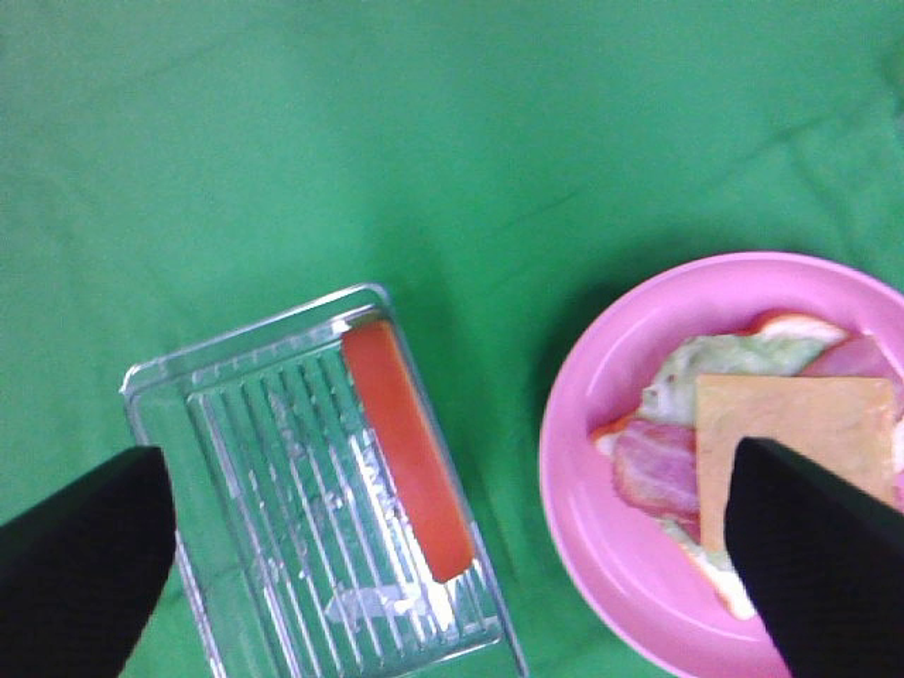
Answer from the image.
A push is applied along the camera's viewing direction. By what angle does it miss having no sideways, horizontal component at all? 4°
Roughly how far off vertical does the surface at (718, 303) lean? 63°
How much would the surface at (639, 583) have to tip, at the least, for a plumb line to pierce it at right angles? 32°
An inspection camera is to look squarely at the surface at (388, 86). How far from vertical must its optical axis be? 0°
